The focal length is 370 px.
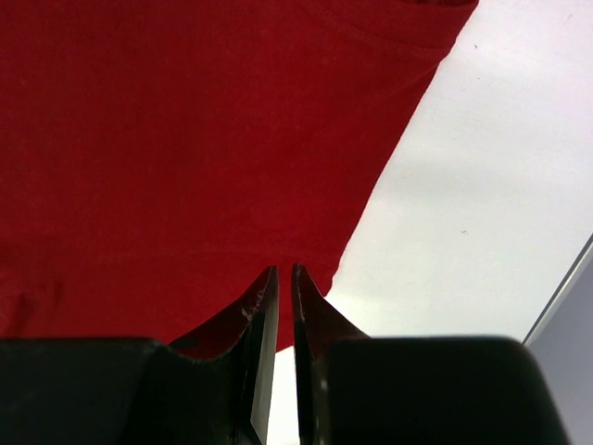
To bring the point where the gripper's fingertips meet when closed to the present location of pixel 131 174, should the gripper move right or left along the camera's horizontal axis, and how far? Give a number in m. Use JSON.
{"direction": "left", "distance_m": 0.084}

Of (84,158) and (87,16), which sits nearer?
(87,16)

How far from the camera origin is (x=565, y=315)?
0.317 metres

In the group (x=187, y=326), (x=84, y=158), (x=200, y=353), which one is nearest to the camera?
(x=200, y=353)

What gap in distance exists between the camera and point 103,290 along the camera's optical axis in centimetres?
22.4

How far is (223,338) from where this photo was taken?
78mm

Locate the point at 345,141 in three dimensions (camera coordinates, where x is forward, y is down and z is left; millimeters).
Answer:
(209, -48, -27)

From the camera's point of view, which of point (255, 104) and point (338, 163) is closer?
point (255, 104)

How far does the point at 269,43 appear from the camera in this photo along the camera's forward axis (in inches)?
6.94

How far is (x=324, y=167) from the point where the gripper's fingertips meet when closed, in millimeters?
86

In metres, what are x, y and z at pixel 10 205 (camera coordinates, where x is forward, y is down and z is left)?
(0.191, -0.010, 0.152)

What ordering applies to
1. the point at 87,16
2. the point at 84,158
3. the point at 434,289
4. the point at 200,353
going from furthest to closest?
1. the point at 434,289
2. the point at 84,158
3. the point at 87,16
4. the point at 200,353

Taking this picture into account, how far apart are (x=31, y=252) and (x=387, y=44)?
224 millimetres

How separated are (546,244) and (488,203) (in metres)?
0.071

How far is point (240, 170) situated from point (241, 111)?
3.2 cm

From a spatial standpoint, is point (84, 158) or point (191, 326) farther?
point (191, 326)

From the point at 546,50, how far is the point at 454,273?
0.154 metres

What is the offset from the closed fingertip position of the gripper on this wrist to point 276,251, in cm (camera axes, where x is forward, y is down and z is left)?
(8.6, -0.2, 0.9)

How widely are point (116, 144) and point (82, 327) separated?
126mm

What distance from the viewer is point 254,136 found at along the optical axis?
0.646 ft

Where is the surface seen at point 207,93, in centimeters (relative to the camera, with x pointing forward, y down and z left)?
(18.1, -6.5, 4.5)

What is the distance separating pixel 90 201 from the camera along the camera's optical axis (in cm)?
19.7

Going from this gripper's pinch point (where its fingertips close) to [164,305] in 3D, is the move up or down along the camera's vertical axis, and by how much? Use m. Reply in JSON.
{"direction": "down", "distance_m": 0.033}

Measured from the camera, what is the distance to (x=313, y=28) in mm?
177

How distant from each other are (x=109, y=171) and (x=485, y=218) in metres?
0.239

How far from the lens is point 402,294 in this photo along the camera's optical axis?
0.898 feet

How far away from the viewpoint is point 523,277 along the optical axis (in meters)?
0.288
